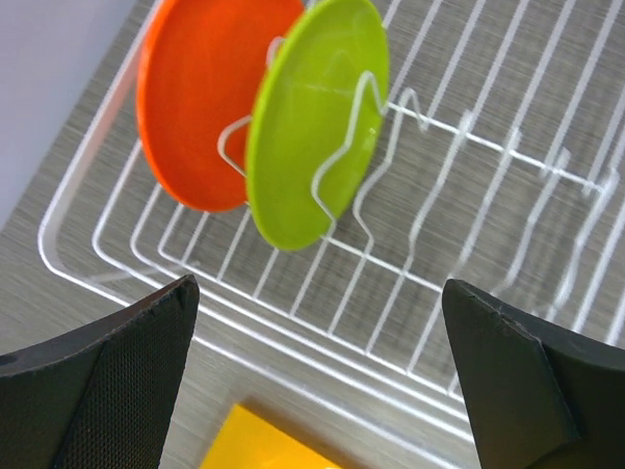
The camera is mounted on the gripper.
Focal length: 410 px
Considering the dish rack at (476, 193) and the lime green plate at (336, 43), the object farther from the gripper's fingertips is the dish rack.
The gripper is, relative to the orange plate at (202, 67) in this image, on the right.
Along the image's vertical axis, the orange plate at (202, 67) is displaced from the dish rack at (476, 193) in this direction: up.
